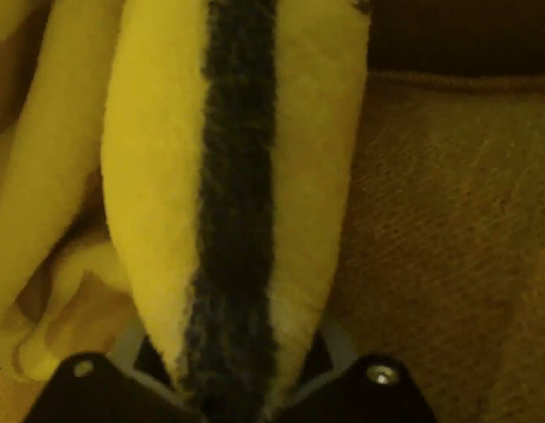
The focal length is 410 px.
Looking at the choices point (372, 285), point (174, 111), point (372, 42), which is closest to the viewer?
point (174, 111)

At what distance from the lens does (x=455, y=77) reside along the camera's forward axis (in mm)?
134

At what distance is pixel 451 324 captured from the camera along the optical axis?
0.291ft

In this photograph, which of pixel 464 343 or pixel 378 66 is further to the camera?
pixel 378 66

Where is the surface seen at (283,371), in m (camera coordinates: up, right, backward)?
(-0.030, 0.002, -0.076)

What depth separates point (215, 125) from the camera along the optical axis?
7.3 cm

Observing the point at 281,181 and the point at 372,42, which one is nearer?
the point at 281,181

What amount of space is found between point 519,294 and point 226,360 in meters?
0.061

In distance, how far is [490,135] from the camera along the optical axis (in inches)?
4.08

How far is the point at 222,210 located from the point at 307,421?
4.0cm

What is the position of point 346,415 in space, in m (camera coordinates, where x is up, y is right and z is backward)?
(-0.036, 0.013, -0.072)

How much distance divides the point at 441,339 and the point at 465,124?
58mm

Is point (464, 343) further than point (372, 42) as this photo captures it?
No

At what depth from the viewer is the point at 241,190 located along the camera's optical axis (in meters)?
0.074

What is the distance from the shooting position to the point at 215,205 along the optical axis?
7.4cm

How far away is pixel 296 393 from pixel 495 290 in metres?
0.047

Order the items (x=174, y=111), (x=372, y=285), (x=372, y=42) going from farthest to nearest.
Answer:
1. (x=372, y=42)
2. (x=372, y=285)
3. (x=174, y=111)

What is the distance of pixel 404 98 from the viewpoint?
13.0cm

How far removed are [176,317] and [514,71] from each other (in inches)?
4.82

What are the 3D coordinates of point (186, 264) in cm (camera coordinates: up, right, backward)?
(-1.0, -1.6, -7.5)

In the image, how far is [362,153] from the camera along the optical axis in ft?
0.402

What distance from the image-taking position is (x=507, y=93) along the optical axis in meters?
0.112

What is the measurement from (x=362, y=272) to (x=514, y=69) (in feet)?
0.265
